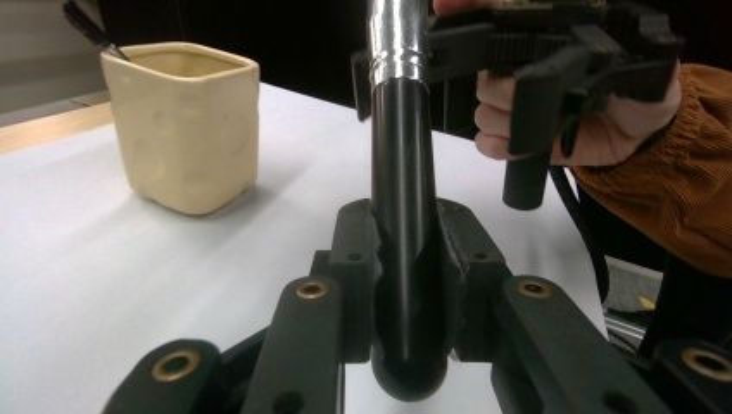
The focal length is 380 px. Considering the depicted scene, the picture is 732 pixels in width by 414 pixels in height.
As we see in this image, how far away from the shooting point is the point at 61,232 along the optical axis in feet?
0.83

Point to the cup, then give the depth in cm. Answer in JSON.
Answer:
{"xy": [185, 125], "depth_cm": 24.3}

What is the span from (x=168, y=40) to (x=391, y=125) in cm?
119.9

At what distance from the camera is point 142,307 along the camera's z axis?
214 mm

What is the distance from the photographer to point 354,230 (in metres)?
0.09

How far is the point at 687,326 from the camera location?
417 mm

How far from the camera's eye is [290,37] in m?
0.90

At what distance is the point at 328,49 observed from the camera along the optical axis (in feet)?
2.87

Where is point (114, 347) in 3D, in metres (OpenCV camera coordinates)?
(-0.129, 0.072, 0.191)

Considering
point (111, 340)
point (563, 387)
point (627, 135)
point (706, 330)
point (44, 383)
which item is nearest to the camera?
point (563, 387)

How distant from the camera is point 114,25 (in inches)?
43.03

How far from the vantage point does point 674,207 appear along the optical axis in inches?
10.29

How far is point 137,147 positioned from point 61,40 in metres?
1.46

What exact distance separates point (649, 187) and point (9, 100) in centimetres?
168.8

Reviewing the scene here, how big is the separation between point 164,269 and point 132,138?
0.314 ft

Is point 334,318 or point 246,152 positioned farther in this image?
point 246,152

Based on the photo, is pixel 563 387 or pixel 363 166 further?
pixel 363 166

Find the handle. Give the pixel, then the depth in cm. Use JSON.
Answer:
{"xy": [401, 214], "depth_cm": 8.7}

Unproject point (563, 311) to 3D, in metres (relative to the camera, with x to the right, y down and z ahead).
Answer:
(0.034, 0.018, 0.064)
